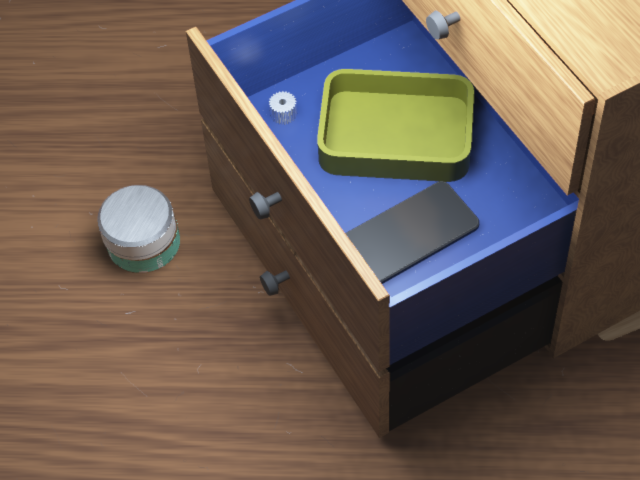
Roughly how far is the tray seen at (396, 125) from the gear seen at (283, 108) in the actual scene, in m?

About 0.12 meters

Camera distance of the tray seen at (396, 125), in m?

About 1.56 meters

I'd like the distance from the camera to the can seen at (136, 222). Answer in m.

About 1.61 meters

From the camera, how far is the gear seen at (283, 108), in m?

About 1.55 meters

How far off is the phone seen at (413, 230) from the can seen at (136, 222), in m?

About 0.33 meters

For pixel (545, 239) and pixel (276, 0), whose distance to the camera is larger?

Pixel (276, 0)

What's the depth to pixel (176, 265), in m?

About 1.66 meters

